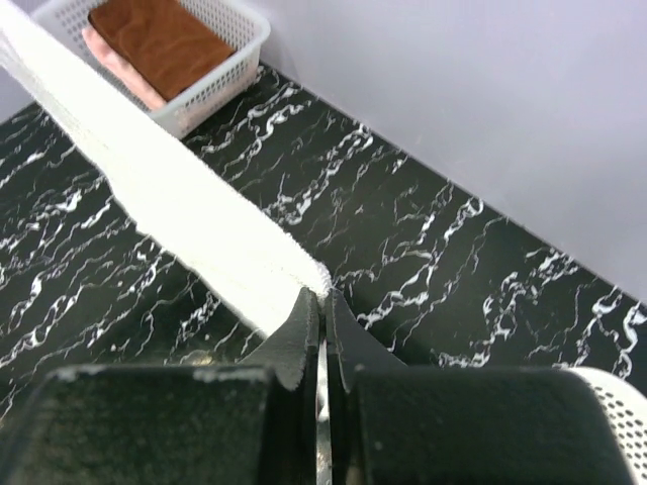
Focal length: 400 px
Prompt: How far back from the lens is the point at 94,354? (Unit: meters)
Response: around 0.522 m

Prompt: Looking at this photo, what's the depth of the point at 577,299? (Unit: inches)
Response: around 21.0 in

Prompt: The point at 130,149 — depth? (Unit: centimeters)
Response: around 17.6 cm

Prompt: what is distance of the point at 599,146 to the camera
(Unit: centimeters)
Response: around 41.1 cm

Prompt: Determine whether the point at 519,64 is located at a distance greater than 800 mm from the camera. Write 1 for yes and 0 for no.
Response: 0

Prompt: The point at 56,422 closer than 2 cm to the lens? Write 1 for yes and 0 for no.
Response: 0

